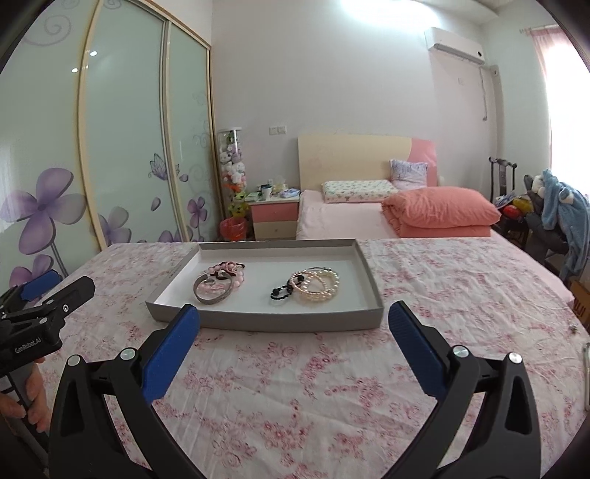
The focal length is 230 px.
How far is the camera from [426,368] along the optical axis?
65 millimetres

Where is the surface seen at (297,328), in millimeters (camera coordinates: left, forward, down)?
(-3, 261, 108)

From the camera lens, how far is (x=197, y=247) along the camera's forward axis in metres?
0.45

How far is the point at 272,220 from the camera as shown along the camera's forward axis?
212.2 centimetres

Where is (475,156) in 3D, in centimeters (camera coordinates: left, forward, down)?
(-223.4, 200.6, -101.8)

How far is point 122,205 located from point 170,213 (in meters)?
0.50

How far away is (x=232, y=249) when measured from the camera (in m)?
0.46

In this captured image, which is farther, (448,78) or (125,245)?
(448,78)

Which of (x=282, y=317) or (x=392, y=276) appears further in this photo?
(x=392, y=276)

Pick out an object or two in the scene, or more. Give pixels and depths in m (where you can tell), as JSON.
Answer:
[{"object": "shallow grey tray", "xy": [264, 321], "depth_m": 0.258}, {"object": "silver bangle", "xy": [214, 291]}]

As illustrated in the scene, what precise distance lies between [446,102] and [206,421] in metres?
3.01

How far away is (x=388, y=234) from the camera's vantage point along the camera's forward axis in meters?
1.26

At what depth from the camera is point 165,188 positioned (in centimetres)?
143.8

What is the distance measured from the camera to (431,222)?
1062mm

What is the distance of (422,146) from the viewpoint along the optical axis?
78.73 inches

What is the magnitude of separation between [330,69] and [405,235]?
1.86m

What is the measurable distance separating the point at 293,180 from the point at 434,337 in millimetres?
2347

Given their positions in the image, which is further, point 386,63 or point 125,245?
point 386,63
